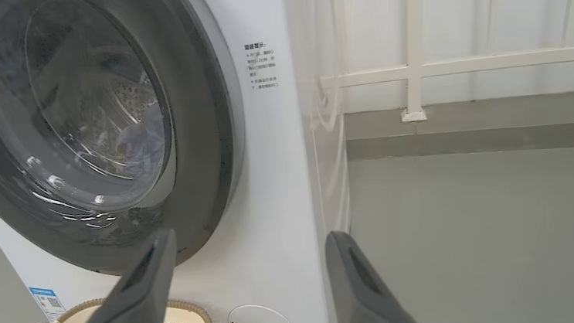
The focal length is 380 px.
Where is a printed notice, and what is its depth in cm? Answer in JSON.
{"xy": [260, 58], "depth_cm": 37.8}
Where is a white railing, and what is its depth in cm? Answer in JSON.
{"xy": [415, 69], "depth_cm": 108.0}
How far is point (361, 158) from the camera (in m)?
1.19
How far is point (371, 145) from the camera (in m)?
1.14
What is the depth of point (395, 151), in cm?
113.6
